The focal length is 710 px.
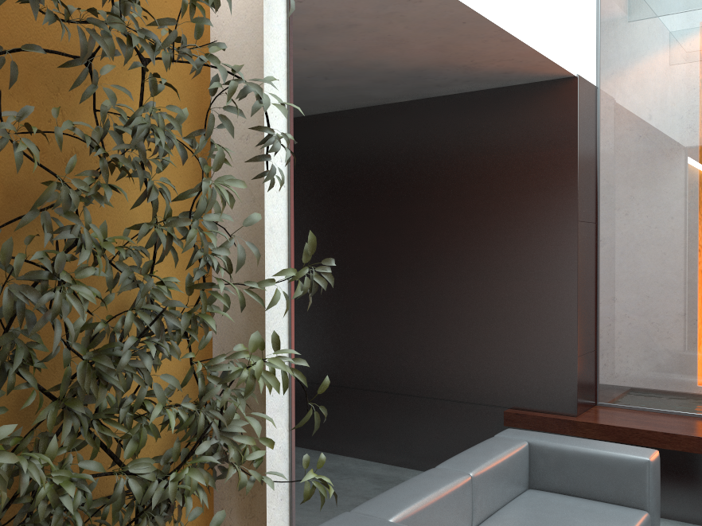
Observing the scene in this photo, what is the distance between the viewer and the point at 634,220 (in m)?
5.15

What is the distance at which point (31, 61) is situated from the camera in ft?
6.39

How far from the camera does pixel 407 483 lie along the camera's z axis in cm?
333

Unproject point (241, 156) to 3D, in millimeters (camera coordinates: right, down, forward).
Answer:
(-368, -360, 2394)

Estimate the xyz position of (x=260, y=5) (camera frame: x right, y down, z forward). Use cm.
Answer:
(-30, -85, 234)

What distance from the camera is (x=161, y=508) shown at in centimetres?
190

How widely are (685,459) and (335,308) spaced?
2968mm

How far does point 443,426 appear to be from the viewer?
18.3 ft

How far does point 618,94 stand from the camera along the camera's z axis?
17.1 ft

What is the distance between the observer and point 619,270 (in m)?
5.21

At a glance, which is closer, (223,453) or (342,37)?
(223,453)

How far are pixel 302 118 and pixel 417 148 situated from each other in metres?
1.25

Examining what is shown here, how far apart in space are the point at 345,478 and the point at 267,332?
3498 mm

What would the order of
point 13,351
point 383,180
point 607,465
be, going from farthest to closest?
point 383,180 > point 607,465 > point 13,351

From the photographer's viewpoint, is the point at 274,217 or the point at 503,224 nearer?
the point at 274,217

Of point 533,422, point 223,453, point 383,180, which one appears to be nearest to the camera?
point 223,453

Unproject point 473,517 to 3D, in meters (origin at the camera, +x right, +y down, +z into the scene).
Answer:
(0.61, 1.28, 3.51)

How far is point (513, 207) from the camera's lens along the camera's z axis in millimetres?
5194

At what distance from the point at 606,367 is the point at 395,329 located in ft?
5.47

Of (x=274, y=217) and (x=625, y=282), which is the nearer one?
(x=274, y=217)

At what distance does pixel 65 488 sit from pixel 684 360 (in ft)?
14.6

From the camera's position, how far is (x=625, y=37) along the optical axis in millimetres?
5177

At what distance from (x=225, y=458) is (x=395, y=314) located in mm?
3844
